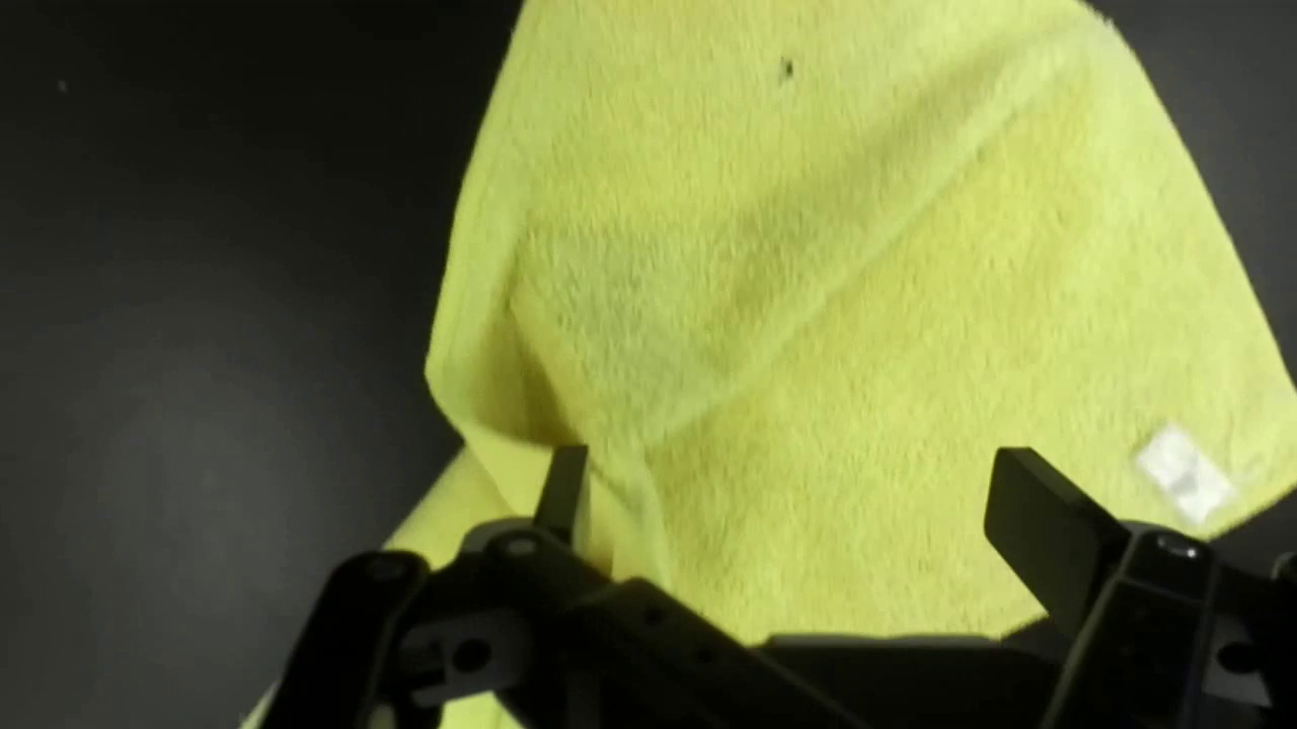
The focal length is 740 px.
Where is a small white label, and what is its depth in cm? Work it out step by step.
Position in the image: (1186, 473)
Edge pixels: (1164, 495), (1205, 455)
Size in pixels = sqrt((1205 - 1164)**2 + (495 - 455)**2) = 57 px
Actual size ~ 1.9 cm
Depth = focal length * actual size / size in pixels = 740 * 1.9 / 57 = 24.7 cm
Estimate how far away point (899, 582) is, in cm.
25.4
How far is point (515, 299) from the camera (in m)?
0.23
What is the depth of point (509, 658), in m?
0.12
